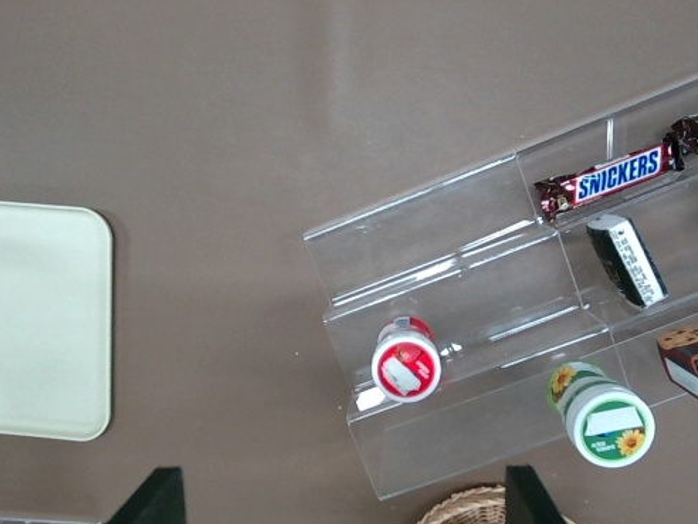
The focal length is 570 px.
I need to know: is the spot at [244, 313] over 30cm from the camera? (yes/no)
Yes.

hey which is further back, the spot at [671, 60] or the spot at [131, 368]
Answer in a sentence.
Of the spot at [671, 60] and the spot at [131, 368], the more remote from the camera is the spot at [131, 368].

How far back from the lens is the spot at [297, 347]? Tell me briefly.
The camera is separated from the spot at [297, 347] by 60cm.

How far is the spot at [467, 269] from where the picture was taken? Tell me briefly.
The camera is separated from the spot at [467, 269] by 56cm.

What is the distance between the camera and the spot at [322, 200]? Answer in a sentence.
The distance from the camera to the spot at [322, 200] is 58cm.

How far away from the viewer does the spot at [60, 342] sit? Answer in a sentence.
The distance between the lens and the spot at [60, 342] is 63cm.

